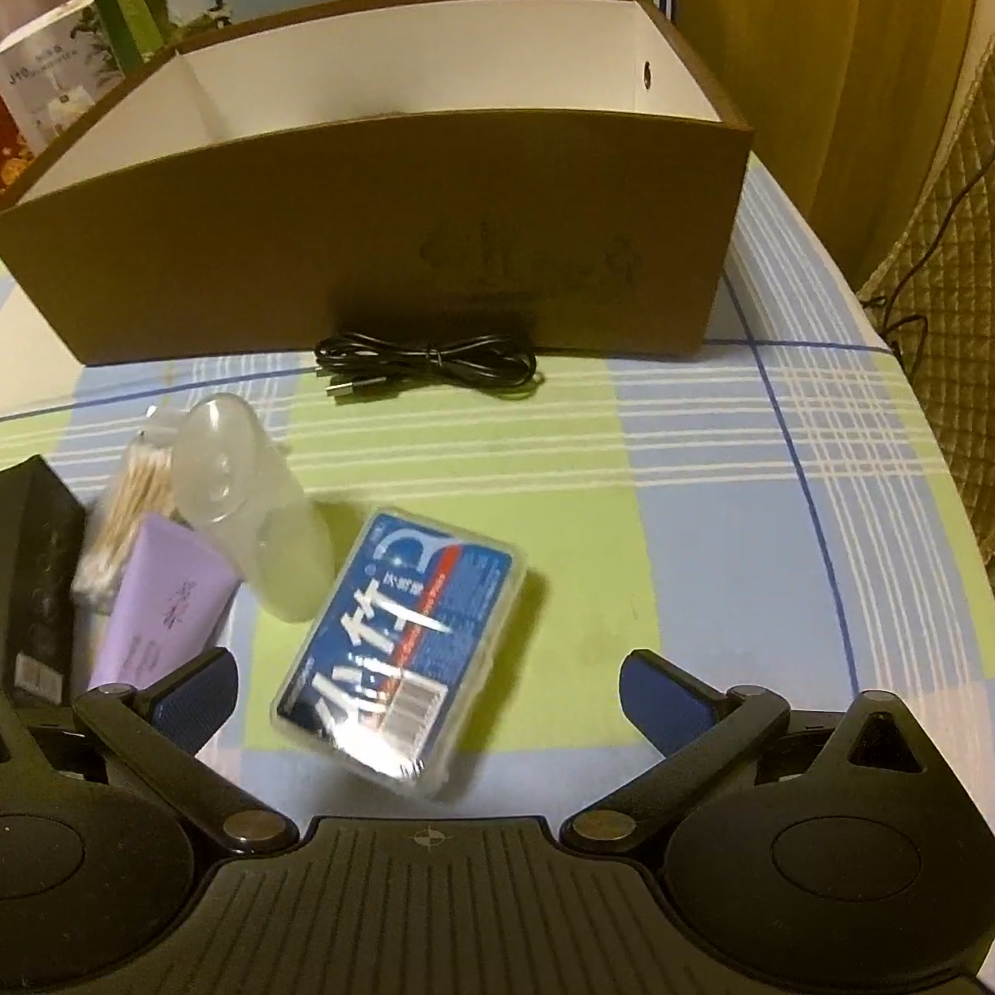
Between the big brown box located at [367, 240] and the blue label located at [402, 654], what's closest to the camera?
the blue label
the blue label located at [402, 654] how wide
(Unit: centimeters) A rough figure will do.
5 centimeters
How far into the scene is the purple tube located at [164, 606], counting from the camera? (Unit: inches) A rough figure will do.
8 inches
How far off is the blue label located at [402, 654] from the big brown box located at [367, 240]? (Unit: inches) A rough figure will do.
6 inches
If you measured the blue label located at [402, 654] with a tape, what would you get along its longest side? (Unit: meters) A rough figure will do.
0.08 meters
